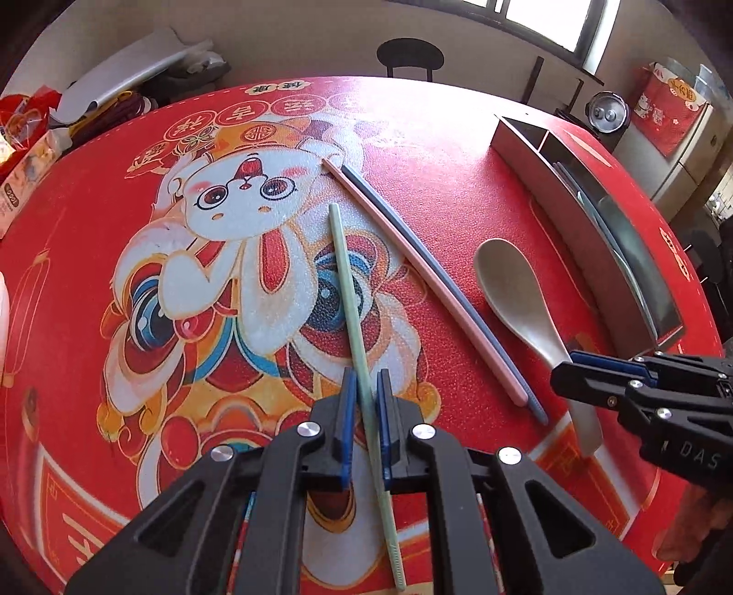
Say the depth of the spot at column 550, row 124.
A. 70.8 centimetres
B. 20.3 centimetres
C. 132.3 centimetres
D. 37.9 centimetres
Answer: D
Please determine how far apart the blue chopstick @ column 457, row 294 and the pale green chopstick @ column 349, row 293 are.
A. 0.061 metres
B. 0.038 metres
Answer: A
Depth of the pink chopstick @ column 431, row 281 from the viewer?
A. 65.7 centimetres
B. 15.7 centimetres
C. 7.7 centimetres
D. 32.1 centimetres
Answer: B
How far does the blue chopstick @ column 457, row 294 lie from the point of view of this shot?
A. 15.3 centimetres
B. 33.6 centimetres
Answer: A
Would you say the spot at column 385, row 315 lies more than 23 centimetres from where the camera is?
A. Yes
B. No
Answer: B
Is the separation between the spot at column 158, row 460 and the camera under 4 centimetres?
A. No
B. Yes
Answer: A
